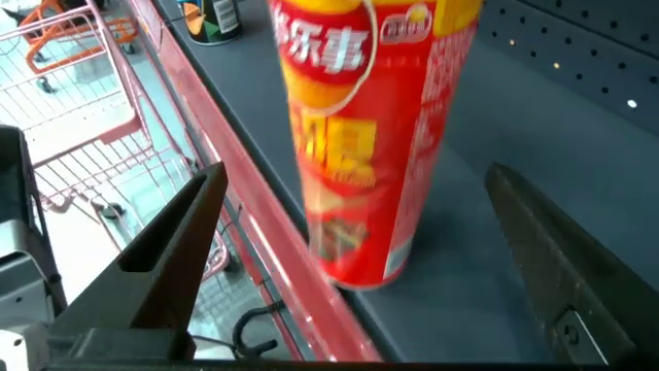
Determine whether the surface at 489,300 is positioned farther from the camera than the surface at 124,336. Write 1 for yes and 0 for no.
1

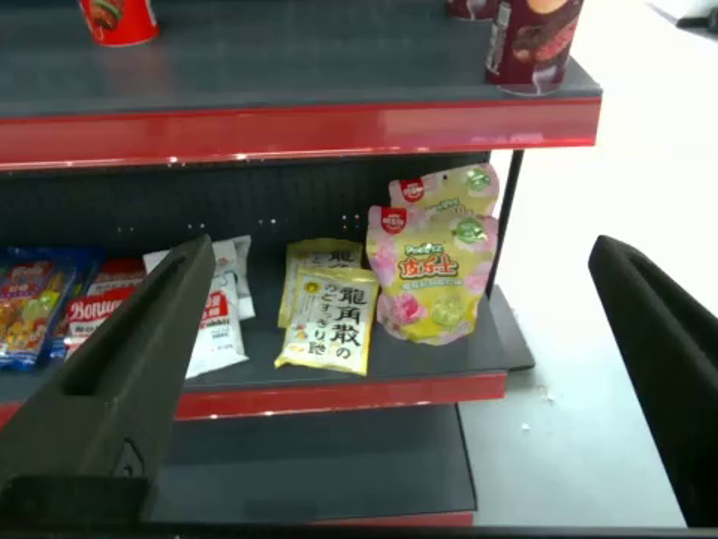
Determine whether the surface at 298,433 is positioned farther from the camera than the surface at 654,120. Write 1 for yes and 0 for no.
0

